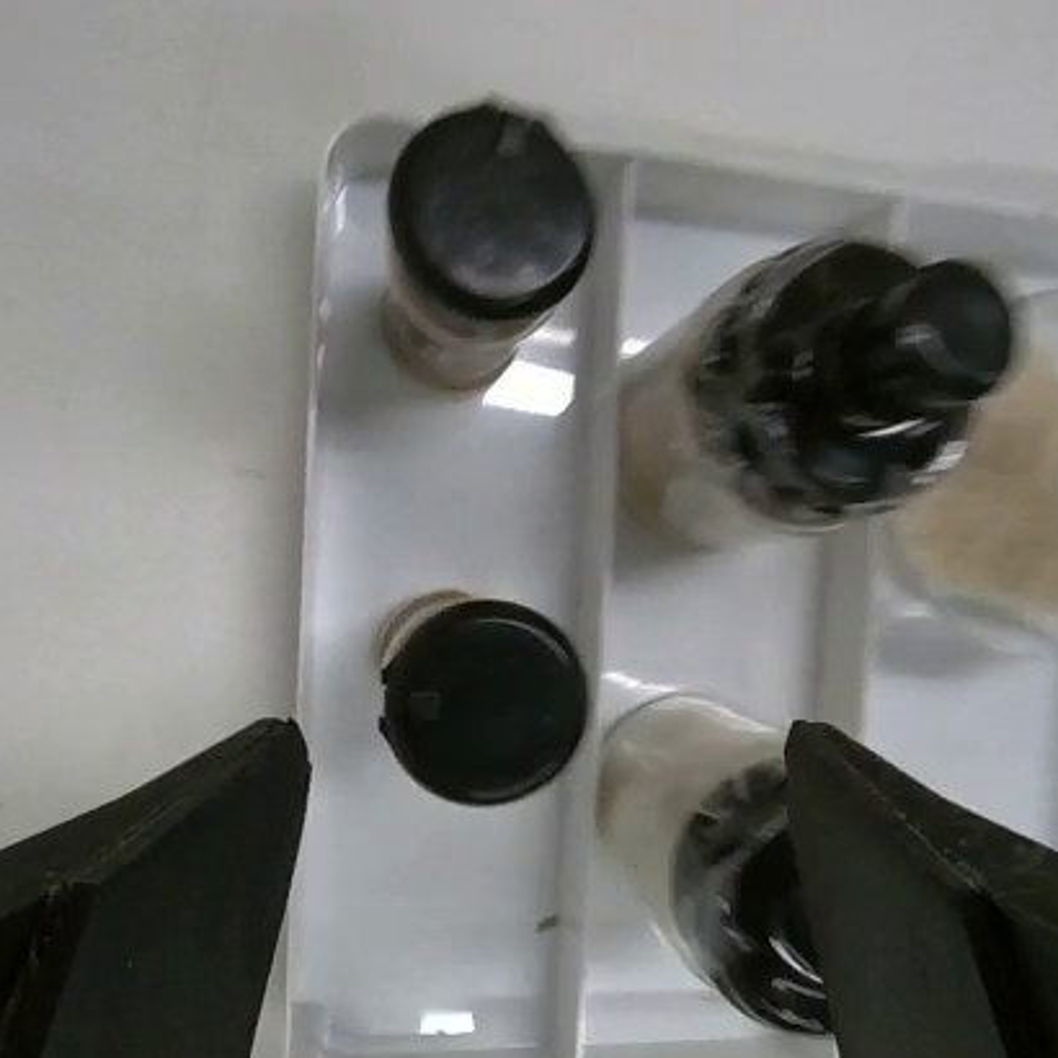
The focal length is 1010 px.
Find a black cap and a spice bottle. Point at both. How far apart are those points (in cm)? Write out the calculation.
Black cap: pixel (486, 682), depth ≈ 19.4 cm
Spice bottle: pixel (808, 398), depth ≈ 19.7 cm
Gap in the image plane ≈ 8.3 cm
Depth gap = 19.7 - 19.4 = 0.3 cm
Straight-line distance = √(gap in the image plane² + depth gap²) = √(8.3² + 0.3²) = 8.3 cm
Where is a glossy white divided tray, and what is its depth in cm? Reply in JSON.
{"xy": [463, 940], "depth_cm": 30.5}
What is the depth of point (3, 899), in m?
0.082
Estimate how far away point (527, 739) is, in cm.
19.6
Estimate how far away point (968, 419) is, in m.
0.211
